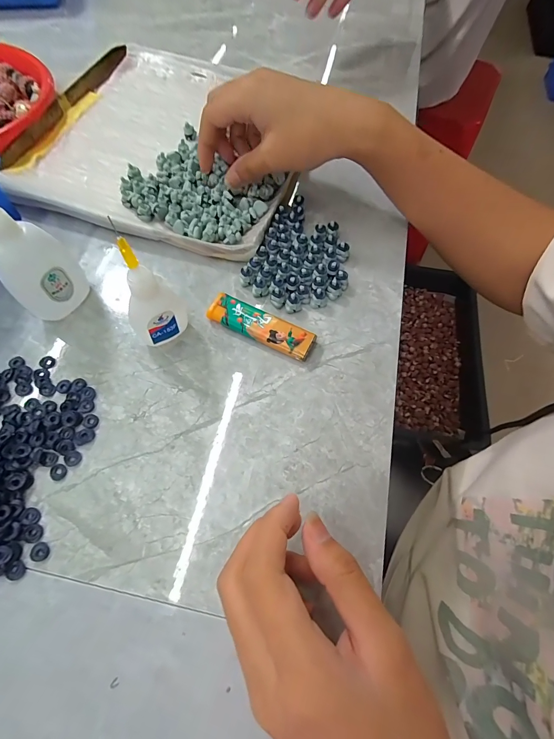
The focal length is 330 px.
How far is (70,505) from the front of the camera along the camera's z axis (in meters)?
0.193

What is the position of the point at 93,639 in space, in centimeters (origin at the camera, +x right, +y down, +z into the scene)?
(-9.2, 13.6, 16.9)

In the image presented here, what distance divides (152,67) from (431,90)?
780 mm

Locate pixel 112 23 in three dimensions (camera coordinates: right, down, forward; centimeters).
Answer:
(-20.7, -43.5, 42.1)

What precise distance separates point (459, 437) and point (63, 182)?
1.083 m

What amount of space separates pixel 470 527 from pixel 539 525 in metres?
0.049

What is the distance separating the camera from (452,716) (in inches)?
9.12

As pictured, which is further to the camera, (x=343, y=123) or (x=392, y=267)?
(x=392, y=267)

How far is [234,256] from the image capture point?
0.866 feet

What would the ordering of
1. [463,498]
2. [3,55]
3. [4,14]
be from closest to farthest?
[463,498] < [3,55] < [4,14]

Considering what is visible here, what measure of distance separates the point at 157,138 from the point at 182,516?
34.3 cm

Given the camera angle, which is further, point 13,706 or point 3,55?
point 3,55

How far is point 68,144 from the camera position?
31.2 centimetres

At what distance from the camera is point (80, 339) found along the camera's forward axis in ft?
0.779

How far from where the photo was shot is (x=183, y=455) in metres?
0.208

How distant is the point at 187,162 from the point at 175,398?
22.0 cm

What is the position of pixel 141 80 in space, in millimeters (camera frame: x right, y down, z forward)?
(-147, -312, 361)

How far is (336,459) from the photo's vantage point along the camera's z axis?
21.1 centimetres

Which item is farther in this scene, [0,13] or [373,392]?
[0,13]

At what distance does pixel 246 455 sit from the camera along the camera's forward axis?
0.209 meters

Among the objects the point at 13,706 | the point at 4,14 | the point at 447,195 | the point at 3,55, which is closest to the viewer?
the point at 13,706

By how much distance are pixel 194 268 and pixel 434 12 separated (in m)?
0.850

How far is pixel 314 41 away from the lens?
42.5 centimetres
